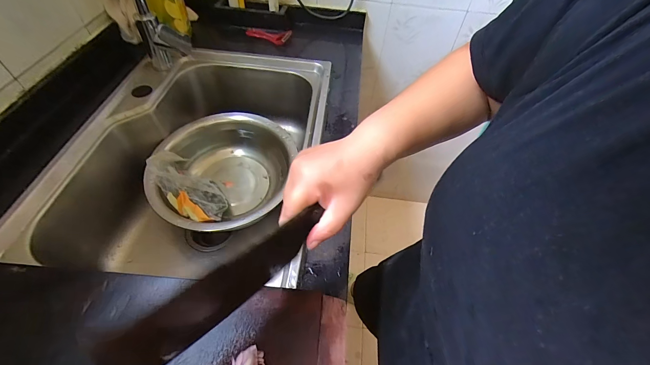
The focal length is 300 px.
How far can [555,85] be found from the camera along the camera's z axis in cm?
18.8

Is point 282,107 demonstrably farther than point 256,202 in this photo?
Yes

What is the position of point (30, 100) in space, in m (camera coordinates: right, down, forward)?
(-0.517, -0.144, 0.523)

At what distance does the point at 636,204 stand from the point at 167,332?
397mm

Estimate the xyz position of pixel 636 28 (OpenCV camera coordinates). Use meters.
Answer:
(0.164, -0.081, 0.156)

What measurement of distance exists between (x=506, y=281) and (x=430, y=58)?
876mm

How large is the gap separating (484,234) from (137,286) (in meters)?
0.37

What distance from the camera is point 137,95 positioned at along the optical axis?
62.0 centimetres

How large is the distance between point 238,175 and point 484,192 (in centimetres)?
58.6

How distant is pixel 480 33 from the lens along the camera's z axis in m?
0.30

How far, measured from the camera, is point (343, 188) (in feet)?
0.87

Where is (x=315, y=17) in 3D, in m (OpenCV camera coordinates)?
(-0.026, -0.448, 0.807)

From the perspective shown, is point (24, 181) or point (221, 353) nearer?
point (221, 353)

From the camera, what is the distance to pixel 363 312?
70.0 centimetres

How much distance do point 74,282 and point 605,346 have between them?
47.5 centimetres

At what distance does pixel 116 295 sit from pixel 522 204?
0.41m

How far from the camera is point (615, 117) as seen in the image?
0.15 meters

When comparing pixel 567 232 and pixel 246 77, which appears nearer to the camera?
pixel 567 232

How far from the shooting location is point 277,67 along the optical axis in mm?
714

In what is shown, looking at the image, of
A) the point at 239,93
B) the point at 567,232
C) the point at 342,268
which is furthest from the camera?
the point at 239,93

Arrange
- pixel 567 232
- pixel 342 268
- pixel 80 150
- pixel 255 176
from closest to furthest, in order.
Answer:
pixel 567 232 < pixel 342 268 < pixel 80 150 < pixel 255 176

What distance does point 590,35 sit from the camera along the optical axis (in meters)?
0.18

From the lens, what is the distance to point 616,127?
150mm
